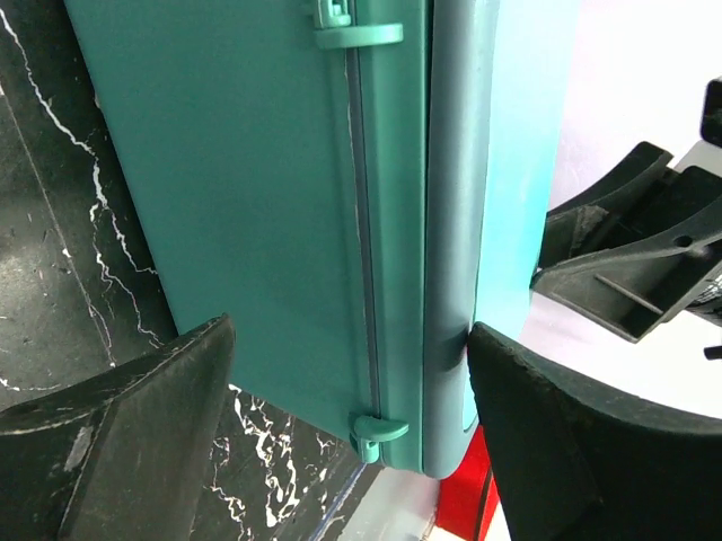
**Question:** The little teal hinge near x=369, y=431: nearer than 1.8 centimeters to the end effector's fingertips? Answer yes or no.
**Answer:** no

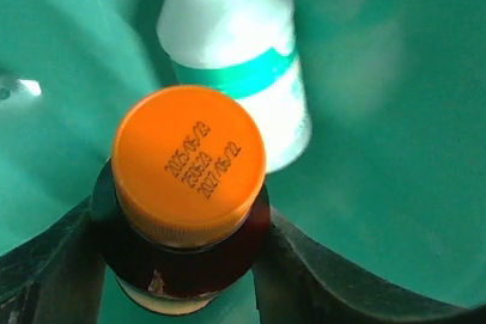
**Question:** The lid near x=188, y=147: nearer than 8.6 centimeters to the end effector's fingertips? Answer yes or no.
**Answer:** yes

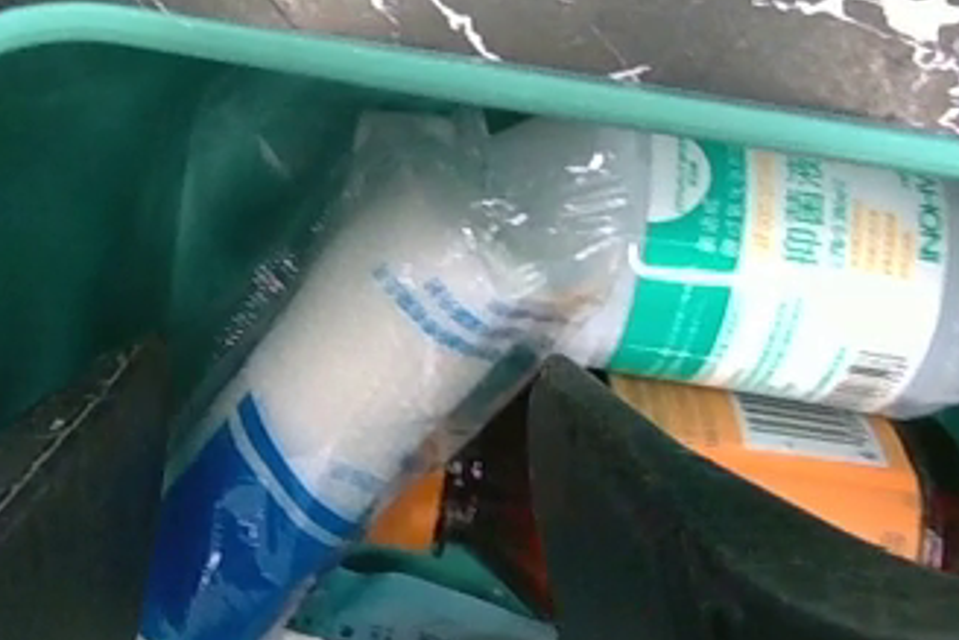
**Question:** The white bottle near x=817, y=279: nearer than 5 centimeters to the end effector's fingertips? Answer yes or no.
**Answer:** no

